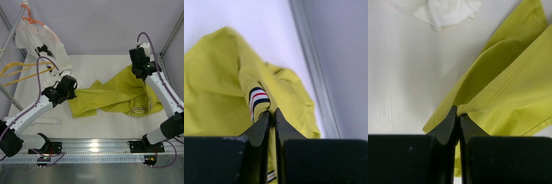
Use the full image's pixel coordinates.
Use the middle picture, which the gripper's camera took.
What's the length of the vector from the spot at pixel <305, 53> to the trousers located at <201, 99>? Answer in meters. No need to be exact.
0.33 m
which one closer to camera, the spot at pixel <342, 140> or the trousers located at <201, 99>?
The spot at pixel <342, 140>
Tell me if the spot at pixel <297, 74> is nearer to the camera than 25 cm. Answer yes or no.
No
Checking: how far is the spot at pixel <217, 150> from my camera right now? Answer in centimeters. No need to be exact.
3 cm
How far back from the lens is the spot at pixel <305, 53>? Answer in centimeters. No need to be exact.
48 cm
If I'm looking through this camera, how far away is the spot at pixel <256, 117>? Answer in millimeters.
138 mm
